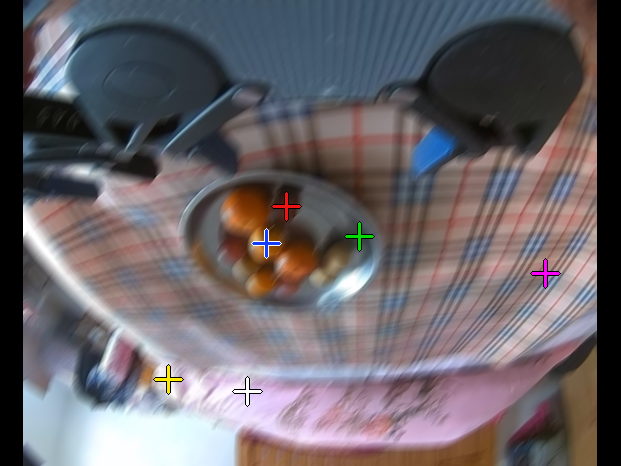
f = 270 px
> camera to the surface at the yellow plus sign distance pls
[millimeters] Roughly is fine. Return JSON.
{"result_mm": 904}
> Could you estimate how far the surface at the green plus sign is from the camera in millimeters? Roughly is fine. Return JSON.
{"result_mm": 270}
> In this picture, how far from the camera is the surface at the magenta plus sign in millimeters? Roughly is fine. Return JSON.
{"result_mm": 331}
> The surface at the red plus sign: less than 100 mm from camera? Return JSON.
{"result": false}
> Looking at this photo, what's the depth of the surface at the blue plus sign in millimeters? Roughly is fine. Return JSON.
{"result_mm": 258}
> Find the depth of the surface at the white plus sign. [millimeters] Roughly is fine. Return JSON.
{"result_mm": 799}
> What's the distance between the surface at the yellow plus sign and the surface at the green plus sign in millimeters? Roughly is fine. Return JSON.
{"result_mm": 1138}
